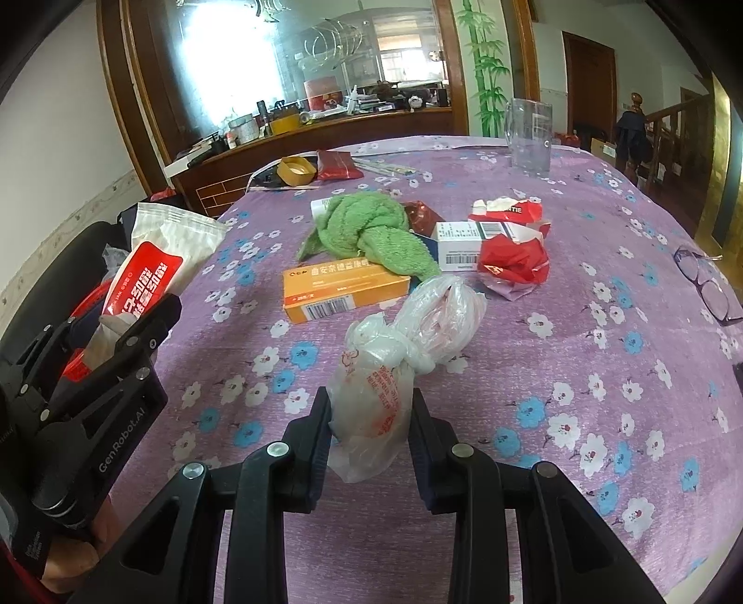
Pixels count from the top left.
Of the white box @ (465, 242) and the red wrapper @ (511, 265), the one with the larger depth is the white box.
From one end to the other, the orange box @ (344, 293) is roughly 0.094m.
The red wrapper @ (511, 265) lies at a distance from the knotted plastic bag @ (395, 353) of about 0.142m.
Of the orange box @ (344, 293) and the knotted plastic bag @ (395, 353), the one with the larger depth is the orange box.
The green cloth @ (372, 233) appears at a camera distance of 0.220m.
